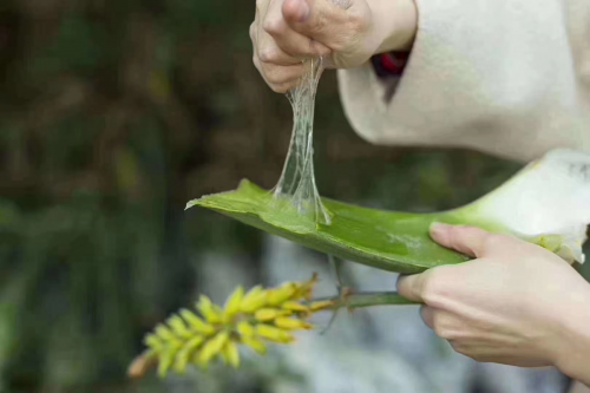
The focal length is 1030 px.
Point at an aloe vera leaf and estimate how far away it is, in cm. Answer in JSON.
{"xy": [345, 230], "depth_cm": 70.5}
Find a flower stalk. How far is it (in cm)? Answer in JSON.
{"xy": [242, 325], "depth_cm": 78.6}
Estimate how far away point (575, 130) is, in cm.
80.0
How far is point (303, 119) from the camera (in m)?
0.691
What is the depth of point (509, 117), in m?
0.788
